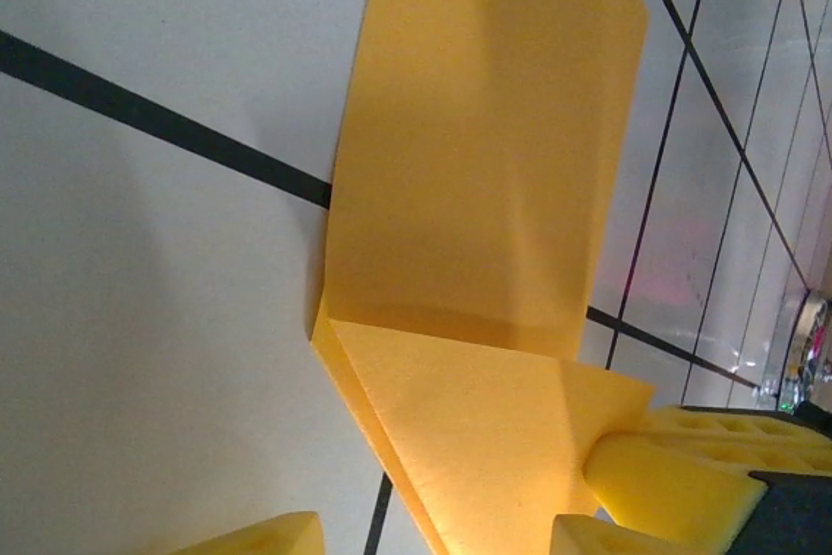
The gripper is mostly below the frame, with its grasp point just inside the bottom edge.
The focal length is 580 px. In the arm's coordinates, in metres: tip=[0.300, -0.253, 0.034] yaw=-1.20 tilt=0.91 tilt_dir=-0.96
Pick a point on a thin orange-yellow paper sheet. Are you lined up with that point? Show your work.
Thin orange-yellow paper sheet: pixel (489, 98)
Where the gripper would land if lowered vertically: (334, 490)
Offset right in the image ≈ 0.045 m
Offset up in the image ≈ 0.072 m
Image right, in the arm's axes = (cos(yaw), sin(yaw)) = (cos(-1.20), sin(-1.20)) = (0.362, -0.932)
Image up, in the arm's axes = (-sin(yaw), cos(yaw)) = (0.932, 0.362)
Move = offset right × image right + offset up × image up = 0.045 × (0.362, -0.932) + 0.072 × (0.932, 0.362) = (0.083, -0.016) m
New position = tip + move = (0.300, -0.253) + (0.083, -0.016) = (0.383, -0.269) m
Length of the move = √(0.083² + (-0.016)²) = 0.085 m
Lined up (within 0.02 m)? 0.085 ≥ 0.02, so no
